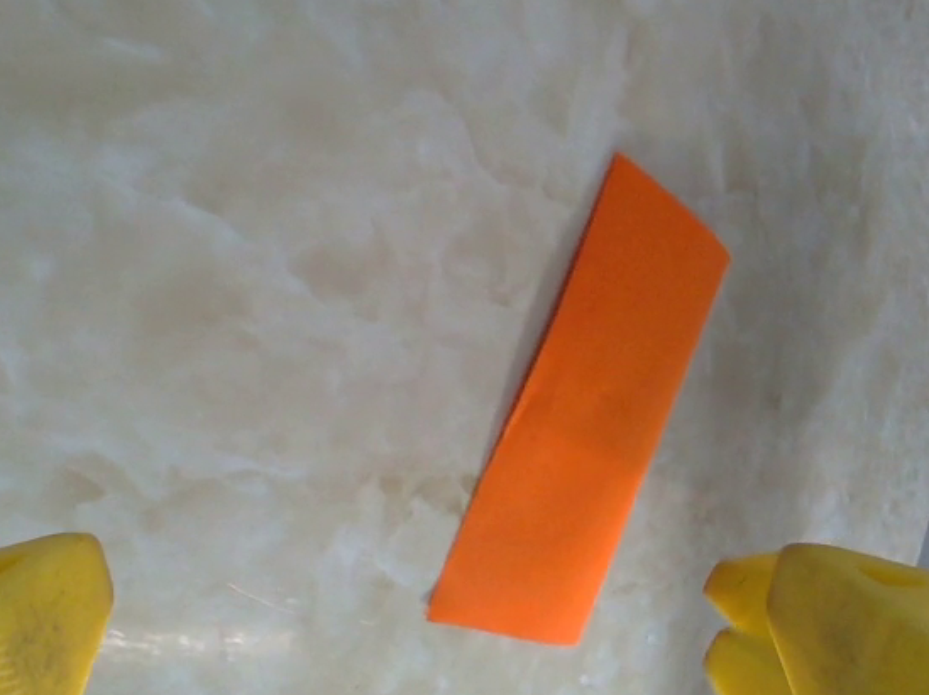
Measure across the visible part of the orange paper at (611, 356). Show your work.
Real size ≈ 20.0 cm
Edge pixels: (499, 633), (675, 200)
Apparent size = √((675 − 499)² + (633 − 200)²) = 467 px
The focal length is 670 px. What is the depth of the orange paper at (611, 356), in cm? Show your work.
Depth = focal length × real size ÷ apparent size = 670 × 20.0 ÷ 467 = 28.7 cm
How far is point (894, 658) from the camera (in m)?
0.070
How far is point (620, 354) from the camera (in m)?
0.289
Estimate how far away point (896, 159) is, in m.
0.435
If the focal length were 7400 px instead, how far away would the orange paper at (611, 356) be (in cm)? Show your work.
Depth = focal length × real size ÷ apparent size = 7400 × 20.0 ÷ 467 = 316.9 cm
